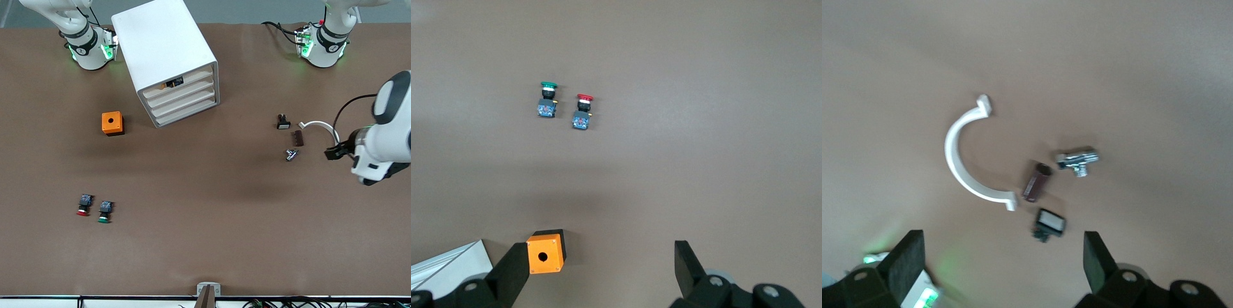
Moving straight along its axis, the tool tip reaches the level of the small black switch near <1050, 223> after 28.3 centimetres.
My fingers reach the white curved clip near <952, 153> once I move 10.3 centimetres left, 2.1 centimetres up and 28.7 centimetres forward.
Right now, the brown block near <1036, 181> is 26.4 centimetres from the gripper tips.
